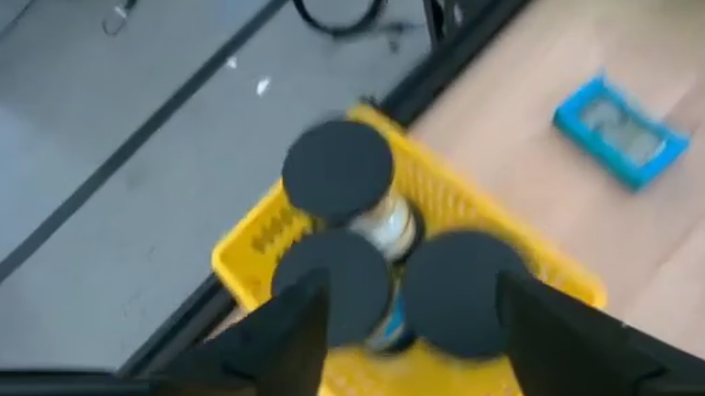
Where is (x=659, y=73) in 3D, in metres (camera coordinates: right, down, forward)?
(0.177, -0.072, 0.247)

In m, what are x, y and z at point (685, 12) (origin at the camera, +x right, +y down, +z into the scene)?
(0.199, -0.111, 0.256)

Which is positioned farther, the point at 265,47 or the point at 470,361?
the point at 265,47

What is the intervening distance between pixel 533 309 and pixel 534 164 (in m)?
0.183

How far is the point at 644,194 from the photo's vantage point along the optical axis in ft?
0.744

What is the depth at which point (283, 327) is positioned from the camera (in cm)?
7.4

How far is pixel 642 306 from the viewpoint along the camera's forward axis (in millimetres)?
209

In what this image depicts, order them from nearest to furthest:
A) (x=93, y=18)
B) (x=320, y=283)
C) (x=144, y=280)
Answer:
(x=320, y=283) → (x=144, y=280) → (x=93, y=18)

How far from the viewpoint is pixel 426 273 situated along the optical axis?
14.6 cm

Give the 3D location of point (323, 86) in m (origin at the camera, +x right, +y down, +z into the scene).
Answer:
(-0.086, -0.330, 1.327)

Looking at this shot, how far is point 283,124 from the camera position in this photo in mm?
1317

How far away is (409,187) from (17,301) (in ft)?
5.198

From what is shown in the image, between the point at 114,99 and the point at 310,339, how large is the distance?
1745 millimetres

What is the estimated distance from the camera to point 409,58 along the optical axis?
1276mm

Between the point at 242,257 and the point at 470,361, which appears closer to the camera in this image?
the point at 470,361

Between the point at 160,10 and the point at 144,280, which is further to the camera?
the point at 160,10

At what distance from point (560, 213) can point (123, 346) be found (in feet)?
4.182

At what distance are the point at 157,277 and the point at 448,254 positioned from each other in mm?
1261

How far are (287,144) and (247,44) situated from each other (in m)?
0.429

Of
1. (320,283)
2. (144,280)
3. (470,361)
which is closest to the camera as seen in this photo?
(320,283)

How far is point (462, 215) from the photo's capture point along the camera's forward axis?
0.206 meters

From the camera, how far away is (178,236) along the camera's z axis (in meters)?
1.279

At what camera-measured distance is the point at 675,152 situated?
0.217 m
